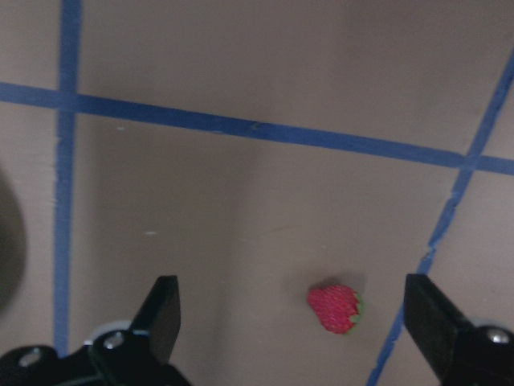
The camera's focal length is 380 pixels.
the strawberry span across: 3.2 centimeters
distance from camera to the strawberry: 26.1 centimeters
